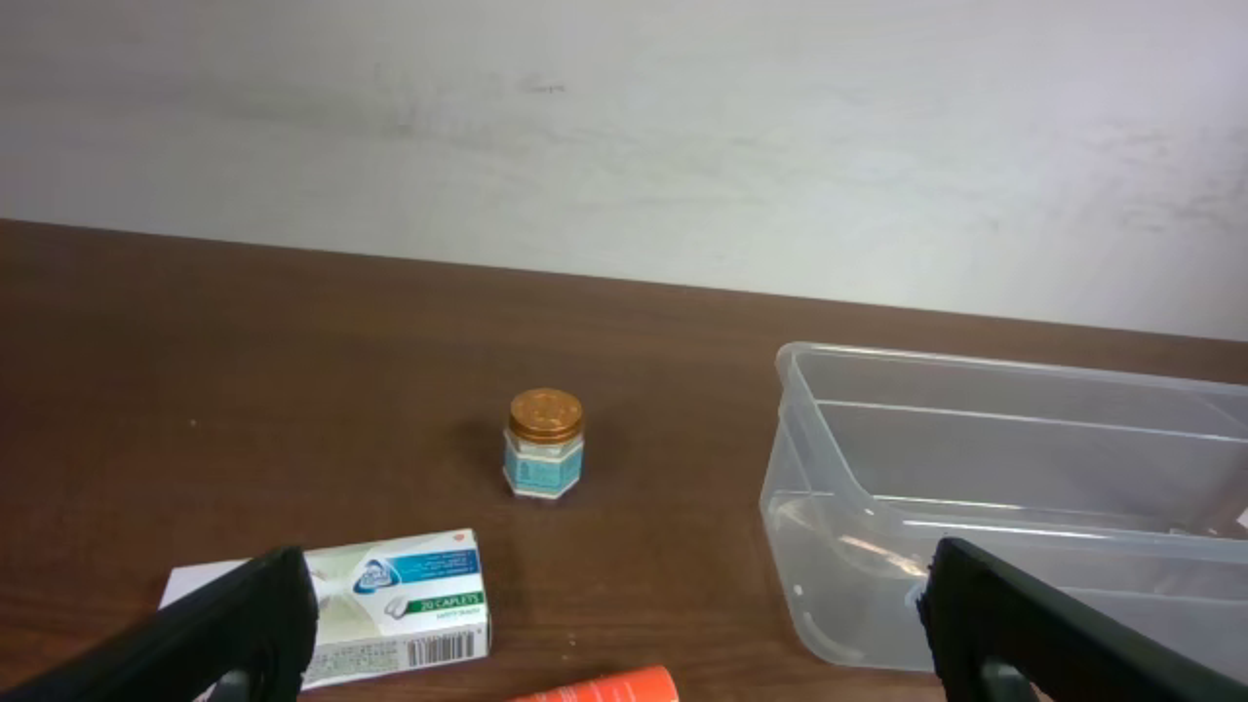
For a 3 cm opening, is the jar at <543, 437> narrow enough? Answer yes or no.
No
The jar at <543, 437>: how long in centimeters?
6.1 cm
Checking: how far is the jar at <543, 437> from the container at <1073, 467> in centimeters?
31.3 cm
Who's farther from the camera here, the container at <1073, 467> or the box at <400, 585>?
The container
